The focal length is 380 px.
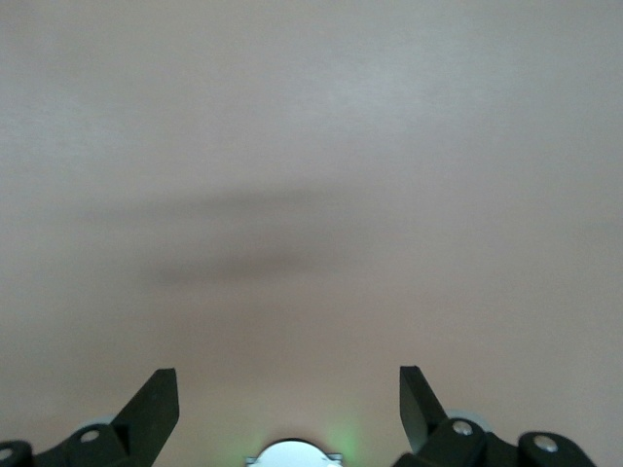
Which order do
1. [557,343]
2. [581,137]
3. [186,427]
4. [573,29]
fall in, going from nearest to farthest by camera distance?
[573,29], [581,137], [557,343], [186,427]

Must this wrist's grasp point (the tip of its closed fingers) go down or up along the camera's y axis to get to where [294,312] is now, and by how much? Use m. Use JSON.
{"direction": "down", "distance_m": 0.076}

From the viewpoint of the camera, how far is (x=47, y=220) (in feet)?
2.031

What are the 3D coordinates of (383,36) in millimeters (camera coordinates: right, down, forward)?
(100, -288, 543)

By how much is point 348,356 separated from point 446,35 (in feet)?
1.777

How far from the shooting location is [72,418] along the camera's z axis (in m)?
0.716

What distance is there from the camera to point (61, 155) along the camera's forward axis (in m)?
0.592

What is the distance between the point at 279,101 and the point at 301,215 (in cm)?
17.9

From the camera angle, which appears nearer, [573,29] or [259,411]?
[573,29]

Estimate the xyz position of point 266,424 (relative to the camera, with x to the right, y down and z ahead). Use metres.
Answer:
(-0.091, 0.363, 0.717)

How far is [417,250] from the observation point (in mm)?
625

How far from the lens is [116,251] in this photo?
631mm

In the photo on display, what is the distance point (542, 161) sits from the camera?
1.908 feet

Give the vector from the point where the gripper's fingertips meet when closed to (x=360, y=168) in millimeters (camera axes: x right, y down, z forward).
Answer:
(84, -164, 430)

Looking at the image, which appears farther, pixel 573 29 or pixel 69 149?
pixel 69 149

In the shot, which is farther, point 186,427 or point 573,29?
point 186,427

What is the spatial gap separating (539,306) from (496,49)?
42.7cm

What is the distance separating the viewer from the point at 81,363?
26.87 inches

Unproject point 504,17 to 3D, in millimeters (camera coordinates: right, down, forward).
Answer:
(271, -309, 530)

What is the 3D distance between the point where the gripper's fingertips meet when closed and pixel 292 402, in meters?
0.597

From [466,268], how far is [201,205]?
0.451m

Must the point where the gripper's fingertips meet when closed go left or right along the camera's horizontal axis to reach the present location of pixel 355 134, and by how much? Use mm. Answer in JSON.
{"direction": "right", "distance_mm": 75}

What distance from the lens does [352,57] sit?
0.551 meters

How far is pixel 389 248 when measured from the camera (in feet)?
2.051

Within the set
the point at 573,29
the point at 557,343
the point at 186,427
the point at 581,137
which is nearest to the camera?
the point at 573,29

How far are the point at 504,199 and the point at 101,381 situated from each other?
0.779 meters
